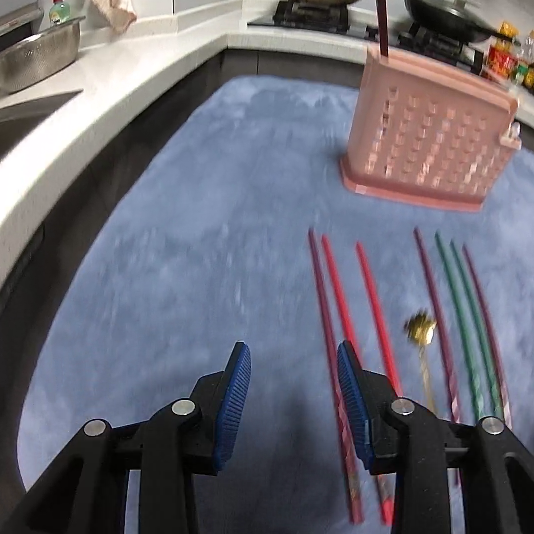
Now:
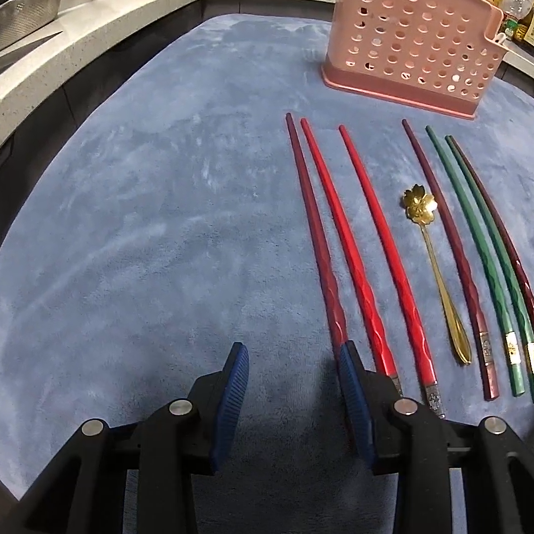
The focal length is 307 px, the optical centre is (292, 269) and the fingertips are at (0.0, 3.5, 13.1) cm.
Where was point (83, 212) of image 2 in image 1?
[128, 325]
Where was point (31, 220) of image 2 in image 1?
[76, 322]
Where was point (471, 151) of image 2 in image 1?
[474, 253]
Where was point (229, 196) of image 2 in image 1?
[260, 327]
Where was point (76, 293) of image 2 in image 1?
[136, 404]
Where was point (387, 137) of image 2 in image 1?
[398, 251]
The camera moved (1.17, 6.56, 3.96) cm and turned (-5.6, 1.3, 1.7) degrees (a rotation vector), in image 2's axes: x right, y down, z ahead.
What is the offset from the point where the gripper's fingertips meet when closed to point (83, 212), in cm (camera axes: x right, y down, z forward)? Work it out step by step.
Same point in image 1: (128, 325)
Lens distortion: too large to triangulate
Estimated depth ≈ 16.9 cm
Right of the camera ≈ -14.1 cm
Down from the camera ≈ -3.8 cm
From the fingertips = (right, down, depth) - fingertips = (-14.1, -3.8, 16.9) - (0.0, 3.5, 13.1) = (-14.1, -7.3, 3.8) cm
Between the fingers? no
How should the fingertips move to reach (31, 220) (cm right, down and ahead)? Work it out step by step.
Same point in image 1: (76, 322)
Lens distortion: too large to triangulate
Estimated depth ≈ 16.3 cm
Right of the camera ≈ -19.3 cm
Down from the camera ≈ -3.6 cm
From the fingertips = (right, down, depth) - fingertips = (-19.3, -3.6, 16.3) - (0.0, 3.5, 13.1) = (-19.3, -7.1, 3.2) cm
Between the fingers? no
